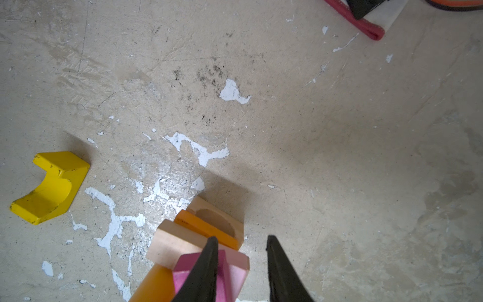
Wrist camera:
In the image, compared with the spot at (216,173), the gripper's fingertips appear lower.
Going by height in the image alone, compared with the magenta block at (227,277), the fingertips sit higher.
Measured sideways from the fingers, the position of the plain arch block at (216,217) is 2 centimeters left.
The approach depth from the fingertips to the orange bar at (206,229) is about 4 centimeters.
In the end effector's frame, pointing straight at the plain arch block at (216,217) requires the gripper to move down.
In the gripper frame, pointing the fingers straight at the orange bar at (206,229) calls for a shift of 3 centimeters left and 3 centimeters down.
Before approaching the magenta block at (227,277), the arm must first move 1 centimeter left and 2 centimeters down.
